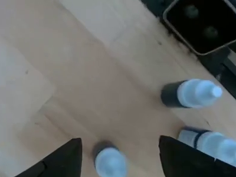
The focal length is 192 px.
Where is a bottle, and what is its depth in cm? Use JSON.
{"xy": [110, 164], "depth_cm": 10.5}
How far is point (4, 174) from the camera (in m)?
0.135
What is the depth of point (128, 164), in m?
0.145
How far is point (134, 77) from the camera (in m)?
0.144
